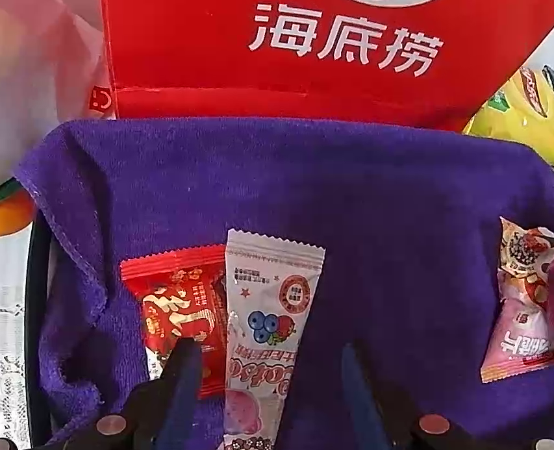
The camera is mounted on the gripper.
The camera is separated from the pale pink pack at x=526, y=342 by one hundred eighty-eight millimetres.
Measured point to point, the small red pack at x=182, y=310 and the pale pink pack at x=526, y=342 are one hundred eighty-seven millimetres apart.
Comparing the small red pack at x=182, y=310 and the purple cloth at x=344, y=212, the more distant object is the purple cloth.
